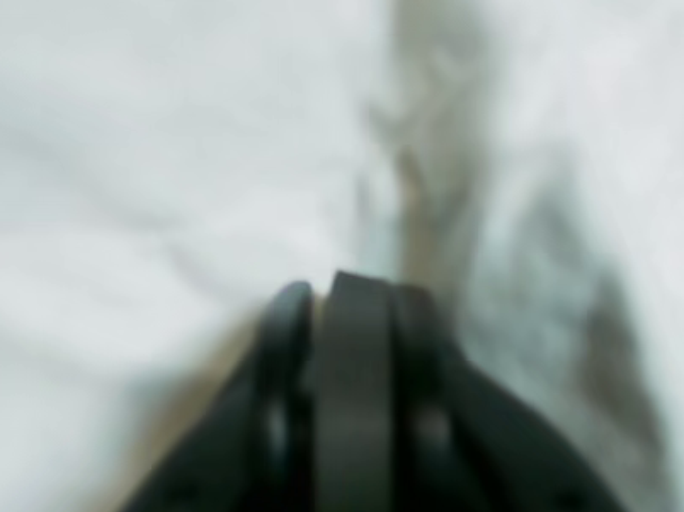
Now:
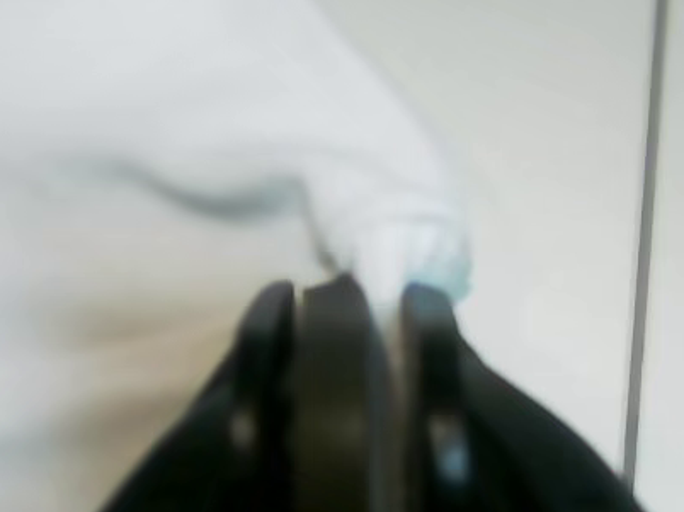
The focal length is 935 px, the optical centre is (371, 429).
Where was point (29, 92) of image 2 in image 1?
out of view
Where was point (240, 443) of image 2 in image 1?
on the gripper
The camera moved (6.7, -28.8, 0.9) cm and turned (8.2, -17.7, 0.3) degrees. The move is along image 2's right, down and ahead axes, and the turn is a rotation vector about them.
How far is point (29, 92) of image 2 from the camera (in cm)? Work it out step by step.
Match in image 1: out of view, so can't triangulate
Depth by eye ≈ 13.0 cm
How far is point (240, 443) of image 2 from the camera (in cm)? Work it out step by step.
Match in image 1: it moves with the camera, so can't triangulate
Depth by eye ≈ 9.1 cm
